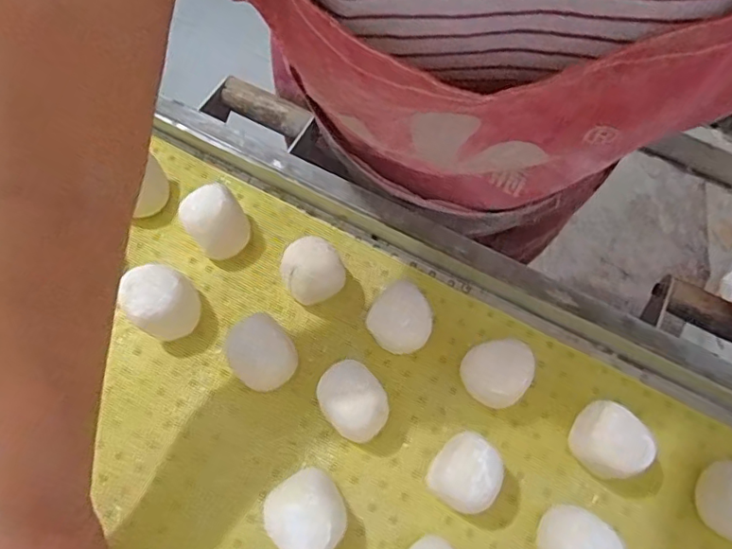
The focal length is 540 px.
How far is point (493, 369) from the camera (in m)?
0.44
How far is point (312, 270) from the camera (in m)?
0.46
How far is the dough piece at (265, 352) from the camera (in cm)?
46.6
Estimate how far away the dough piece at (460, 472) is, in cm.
43.1
